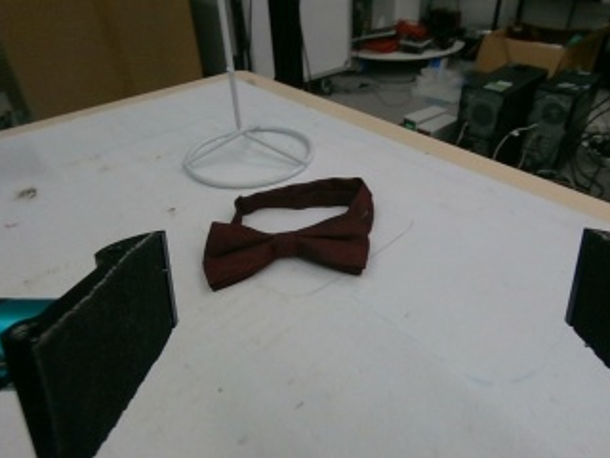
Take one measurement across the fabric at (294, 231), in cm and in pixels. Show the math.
Actual span ≈ 12.4 cm
Edges: (207, 241), (370, 223)
Span in pixels = √((370 - 207)² + (241 - 223)²) = 164 px
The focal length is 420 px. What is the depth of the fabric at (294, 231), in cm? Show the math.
Depth = focal length · actual span / span in pixels = 420 · 12.4 / 164 = 31.8 cm
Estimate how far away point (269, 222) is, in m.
0.349
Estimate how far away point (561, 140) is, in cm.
151.6
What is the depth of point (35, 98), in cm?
168.9
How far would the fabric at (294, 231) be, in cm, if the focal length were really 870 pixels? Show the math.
Depth = focal length · actual span / span in pixels = 870 · 12.4 / 164 = 65.8 cm
